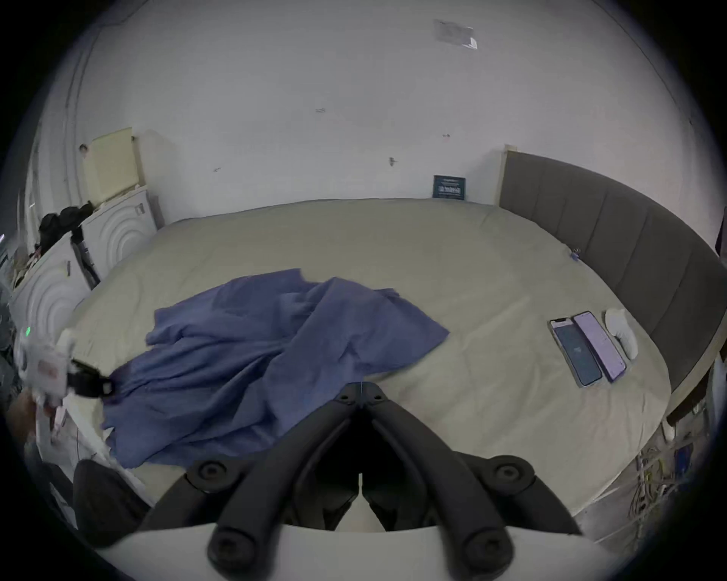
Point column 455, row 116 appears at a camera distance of 758 mm.
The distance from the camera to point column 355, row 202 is 920 mm.
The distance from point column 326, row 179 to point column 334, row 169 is 64 mm.
